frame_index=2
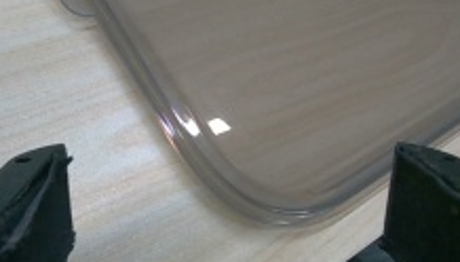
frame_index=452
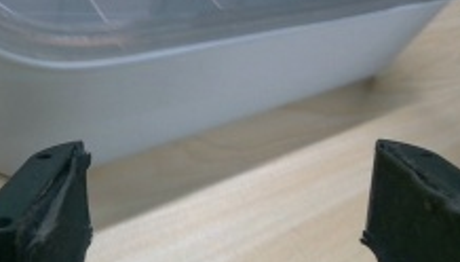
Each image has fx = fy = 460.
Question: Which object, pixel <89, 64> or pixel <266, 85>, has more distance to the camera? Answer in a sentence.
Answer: Of pixel <89, 64> and pixel <266, 85>, the camera is farther from pixel <266, 85>.

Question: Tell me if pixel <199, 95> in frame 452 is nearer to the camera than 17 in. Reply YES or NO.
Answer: YES.

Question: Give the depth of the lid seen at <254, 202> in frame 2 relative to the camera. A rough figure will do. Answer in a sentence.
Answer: From where the picture was taken, the lid seen at <254, 202> in frame 2 is about 6 in away.

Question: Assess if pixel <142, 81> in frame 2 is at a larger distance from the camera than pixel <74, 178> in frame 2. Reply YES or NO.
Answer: YES.

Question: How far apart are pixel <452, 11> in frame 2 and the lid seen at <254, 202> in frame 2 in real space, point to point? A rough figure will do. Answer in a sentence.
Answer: The 3D distance between pixel <452, 11> in frame 2 and the lid seen at <254, 202> in frame 2 comes to 6 in.

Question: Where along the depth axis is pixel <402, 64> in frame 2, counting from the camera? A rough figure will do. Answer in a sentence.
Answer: From where the picture was taken, pixel <402, 64> in frame 2 is about 8 in away.

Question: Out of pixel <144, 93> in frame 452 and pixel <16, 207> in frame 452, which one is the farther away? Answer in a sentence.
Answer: Looking at pixel <144, 93> in frame 452 and pixel <16, 207> in frame 452, the one further back is pixel <144, 93> in frame 452.

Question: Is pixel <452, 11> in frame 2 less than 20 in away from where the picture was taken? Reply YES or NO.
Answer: YES.

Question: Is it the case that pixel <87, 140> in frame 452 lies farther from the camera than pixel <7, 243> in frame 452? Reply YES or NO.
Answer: YES.

